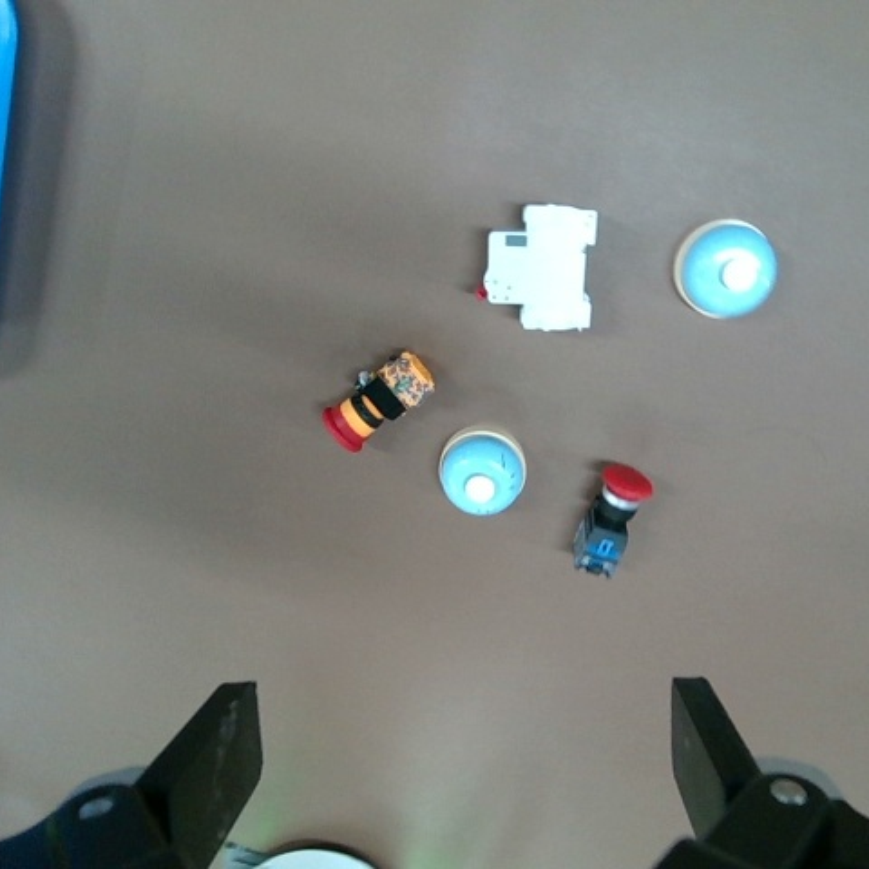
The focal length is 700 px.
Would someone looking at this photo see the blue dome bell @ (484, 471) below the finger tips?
no

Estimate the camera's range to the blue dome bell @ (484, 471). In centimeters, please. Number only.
48.4

